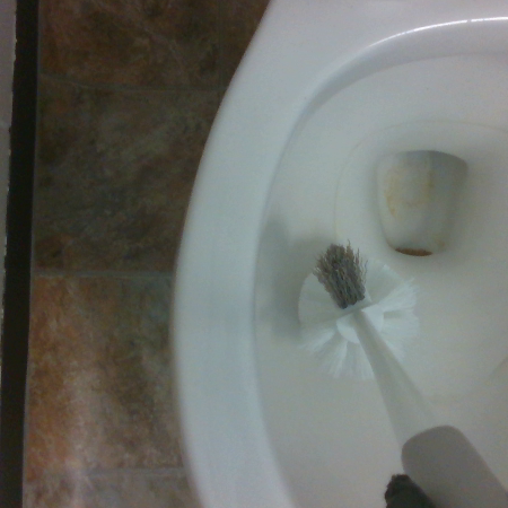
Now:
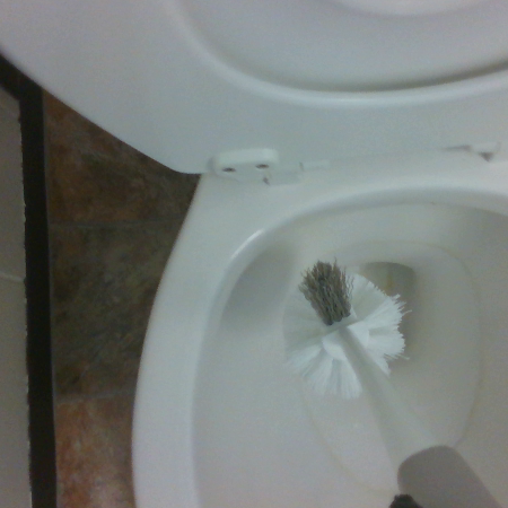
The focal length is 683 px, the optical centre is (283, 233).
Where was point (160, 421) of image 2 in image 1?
[211, 265]
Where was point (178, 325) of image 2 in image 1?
[242, 153]
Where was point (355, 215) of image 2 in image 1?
[435, 68]
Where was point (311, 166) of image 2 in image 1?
out of view
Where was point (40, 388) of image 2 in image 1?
[17, 256]
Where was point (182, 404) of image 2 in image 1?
[238, 248]
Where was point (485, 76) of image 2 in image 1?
out of view
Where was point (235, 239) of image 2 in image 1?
[320, 57]
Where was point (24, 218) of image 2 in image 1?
[14, 57]
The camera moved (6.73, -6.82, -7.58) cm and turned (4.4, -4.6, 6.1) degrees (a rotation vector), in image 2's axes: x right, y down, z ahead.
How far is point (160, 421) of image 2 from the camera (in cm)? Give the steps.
Same point in image 1: (211, 265)
Lens distortion: small
Corrected for the turn = (211, 265) rotated by (-4.4, 4.6, -6.1) degrees = (272, 322)
Disparity in x = 272 - 160 = 112 px
Pixels from centre = 272 - 283 = -11 px
Depth = (focal length · move right - pixels from centre · move ahead) / disparity = (683 · 6.73 - (-11) · (-7.58)) / 112 = (4596.59 - 83.38) / 112 = 4513.21 / 112 = 40.3 cm
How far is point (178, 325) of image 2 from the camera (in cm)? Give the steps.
Same point in image 1: (242, 153)
Lens distortion: small
Corrected for the turn = (242, 153) rotated by (-4.4, 4.6, -6.1) degrees = (291, 208)
Disparity in y = 208 - 325 = -117 px
Pixels from centre = 208 - 233 = -25 px
Depth = (focal length · move down - pixels from centre · move ahead) / disparity = (683 · (-6.82) - (-25) · (-7.58)) / (-117) = (-4658.06 - 189.5) / (-117) = -4847.56 / (-117) = 41.4 cm
